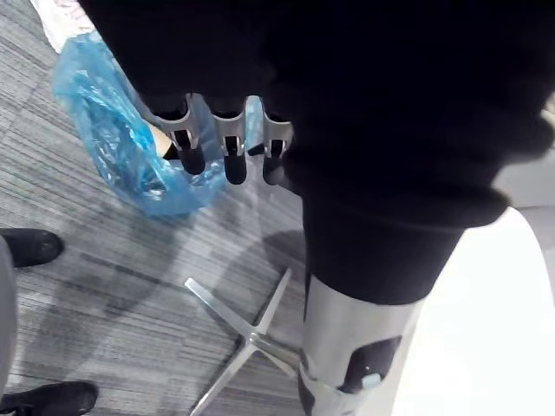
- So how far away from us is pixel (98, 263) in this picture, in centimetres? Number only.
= 52.2
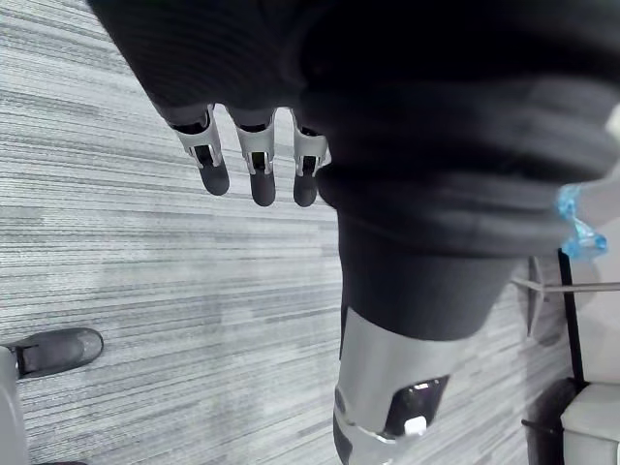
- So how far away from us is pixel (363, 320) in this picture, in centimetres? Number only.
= 7.6
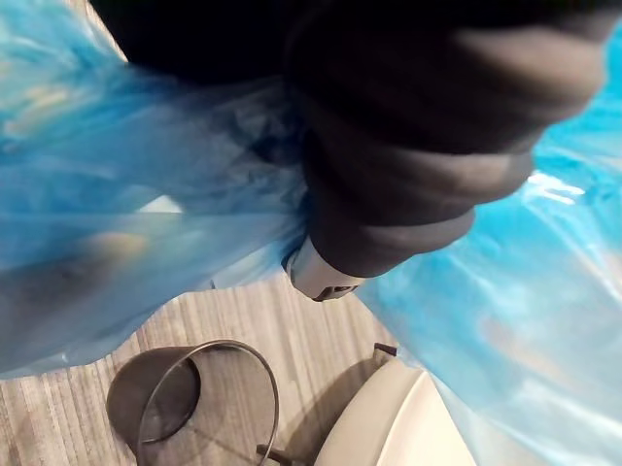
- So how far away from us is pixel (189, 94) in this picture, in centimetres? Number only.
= 10.0
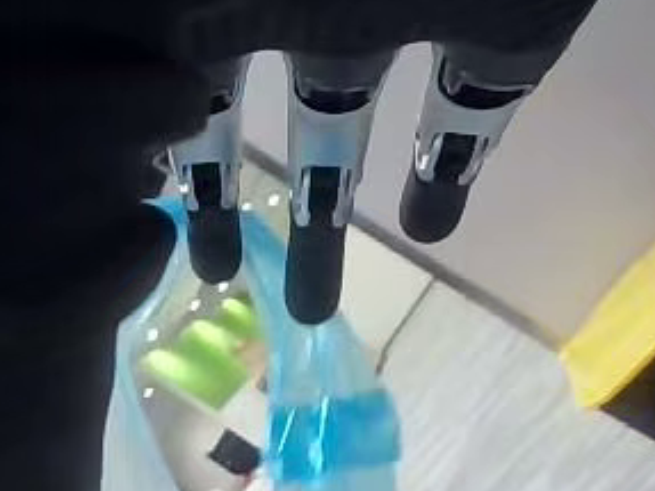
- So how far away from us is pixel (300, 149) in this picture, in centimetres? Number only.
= 14.4
